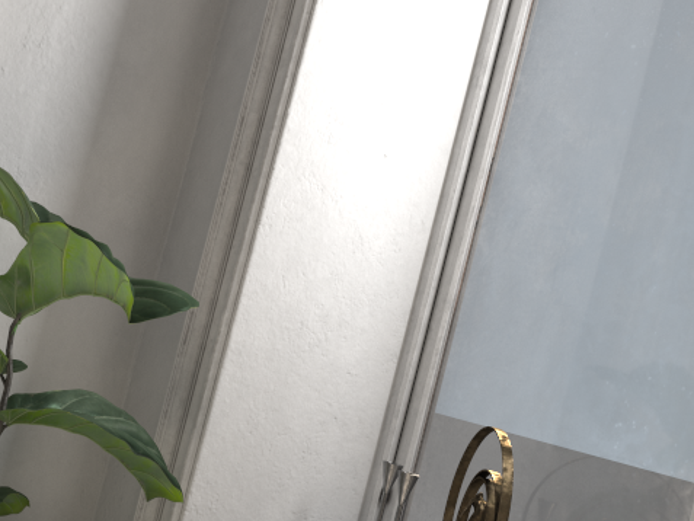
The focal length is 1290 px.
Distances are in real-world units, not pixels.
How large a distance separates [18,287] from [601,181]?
3.90 feet

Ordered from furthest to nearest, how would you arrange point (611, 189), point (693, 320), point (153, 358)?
1. point (153, 358)
2. point (611, 189)
3. point (693, 320)

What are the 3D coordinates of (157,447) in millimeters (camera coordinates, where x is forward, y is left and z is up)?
(2582, 382, -378)

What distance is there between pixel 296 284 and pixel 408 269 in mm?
306

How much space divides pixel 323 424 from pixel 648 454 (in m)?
0.73

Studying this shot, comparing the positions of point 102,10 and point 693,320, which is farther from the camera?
point 102,10

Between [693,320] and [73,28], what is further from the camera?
[73,28]

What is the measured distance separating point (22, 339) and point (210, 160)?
58cm

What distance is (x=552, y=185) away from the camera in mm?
2782

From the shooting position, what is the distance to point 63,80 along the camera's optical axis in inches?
109

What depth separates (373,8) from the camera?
2804 mm

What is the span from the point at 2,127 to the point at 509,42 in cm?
115

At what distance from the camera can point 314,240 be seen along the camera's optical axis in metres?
2.78

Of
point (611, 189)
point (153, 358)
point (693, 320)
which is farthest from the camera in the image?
point (153, 358)

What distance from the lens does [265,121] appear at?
9.01 ft

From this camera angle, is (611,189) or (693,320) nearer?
(693,320)

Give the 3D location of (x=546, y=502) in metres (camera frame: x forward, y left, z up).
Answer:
(2.59, -0.39, -0.48)

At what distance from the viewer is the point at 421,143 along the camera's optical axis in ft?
9.59

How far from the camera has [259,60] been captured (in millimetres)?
2767

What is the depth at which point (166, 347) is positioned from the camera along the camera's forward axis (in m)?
2.85

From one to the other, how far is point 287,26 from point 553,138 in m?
0.62

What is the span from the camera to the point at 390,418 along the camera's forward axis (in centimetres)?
293

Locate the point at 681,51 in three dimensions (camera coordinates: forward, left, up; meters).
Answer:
(2.60, -0.65, 0.41)
